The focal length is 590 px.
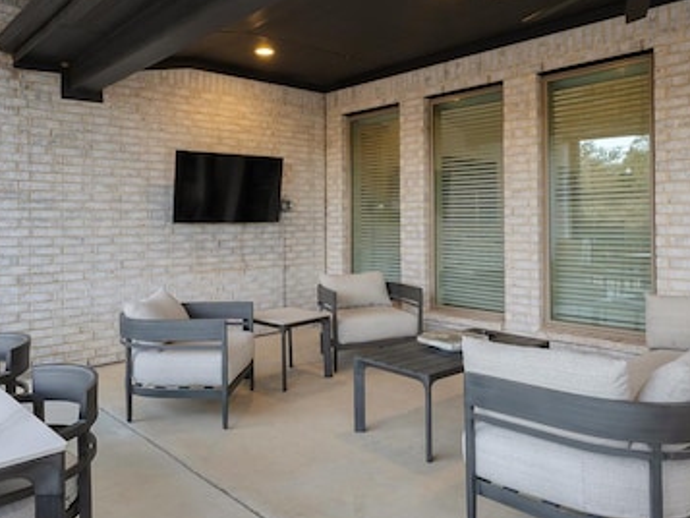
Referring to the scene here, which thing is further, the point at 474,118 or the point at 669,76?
the point at 474,118

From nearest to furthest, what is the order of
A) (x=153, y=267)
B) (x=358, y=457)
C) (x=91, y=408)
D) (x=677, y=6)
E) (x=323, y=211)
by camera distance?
(x=91, y=408)
(x=358, y=457)
(x=677, y=6)
(x=153, y=267)
(x=323, y=211)

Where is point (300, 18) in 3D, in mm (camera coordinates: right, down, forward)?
(-391, -2101, 4989)

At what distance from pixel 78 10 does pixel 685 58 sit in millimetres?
4469

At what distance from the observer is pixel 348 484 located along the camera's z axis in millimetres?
3168

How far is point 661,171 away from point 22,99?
5.36 m

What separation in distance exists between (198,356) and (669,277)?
363 cm

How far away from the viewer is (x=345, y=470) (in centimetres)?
333

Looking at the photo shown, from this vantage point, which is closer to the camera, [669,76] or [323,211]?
[669,76]

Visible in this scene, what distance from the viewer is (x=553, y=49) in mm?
5277

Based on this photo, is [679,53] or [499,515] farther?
[679,53]

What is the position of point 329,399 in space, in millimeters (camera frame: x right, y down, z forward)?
(-124, 1056, 4587)

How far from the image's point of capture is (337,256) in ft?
24.7

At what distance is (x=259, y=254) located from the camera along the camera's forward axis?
22.8ft

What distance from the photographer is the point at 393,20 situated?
16.8 ft

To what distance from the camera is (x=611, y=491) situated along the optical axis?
224 cm

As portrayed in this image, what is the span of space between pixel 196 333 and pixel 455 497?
1884 millimetres

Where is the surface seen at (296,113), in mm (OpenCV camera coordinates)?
(-611, -1836, 7252)

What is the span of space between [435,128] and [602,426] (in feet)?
15.7

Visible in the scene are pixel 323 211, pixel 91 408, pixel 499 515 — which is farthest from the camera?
pixel 323 211

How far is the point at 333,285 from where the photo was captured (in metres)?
5.69

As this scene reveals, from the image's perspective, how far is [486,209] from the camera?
606 cm

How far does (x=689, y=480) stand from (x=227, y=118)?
558cm
